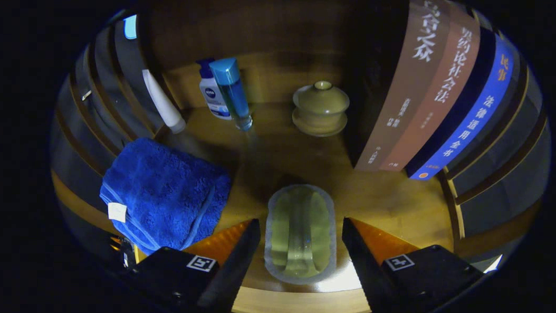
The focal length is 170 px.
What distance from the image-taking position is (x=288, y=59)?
0.778 feet

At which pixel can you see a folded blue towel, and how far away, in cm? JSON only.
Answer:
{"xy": [166, 193], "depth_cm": 16.4}

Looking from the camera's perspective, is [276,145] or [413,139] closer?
[413,139]

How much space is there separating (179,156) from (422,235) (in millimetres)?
337

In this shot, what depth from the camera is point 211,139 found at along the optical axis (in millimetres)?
297

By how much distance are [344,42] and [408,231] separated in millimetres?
320

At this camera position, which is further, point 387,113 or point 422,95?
point 387,113

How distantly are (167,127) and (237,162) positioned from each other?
0.231 m

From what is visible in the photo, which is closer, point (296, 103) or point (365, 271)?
point (365, 271)

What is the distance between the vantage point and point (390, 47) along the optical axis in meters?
0.085

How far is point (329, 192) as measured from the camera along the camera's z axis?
208 mm

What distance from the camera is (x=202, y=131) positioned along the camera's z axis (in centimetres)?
31.3

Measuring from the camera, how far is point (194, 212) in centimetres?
16.9

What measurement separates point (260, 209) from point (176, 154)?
0.135 metres

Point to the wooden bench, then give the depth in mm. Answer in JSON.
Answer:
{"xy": [393, 205], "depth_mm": 179}

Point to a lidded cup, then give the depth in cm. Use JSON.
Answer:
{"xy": [320, 107], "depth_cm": 21.7}

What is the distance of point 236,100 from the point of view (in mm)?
251

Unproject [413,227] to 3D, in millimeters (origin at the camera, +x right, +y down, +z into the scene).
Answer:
(170, 108, 153)

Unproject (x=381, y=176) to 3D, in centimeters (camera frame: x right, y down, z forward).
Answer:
(14.1, 3.3, 20.7)

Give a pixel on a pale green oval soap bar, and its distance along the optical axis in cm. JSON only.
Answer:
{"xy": [300, 234], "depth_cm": 13.8}

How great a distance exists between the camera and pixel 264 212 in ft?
0.667
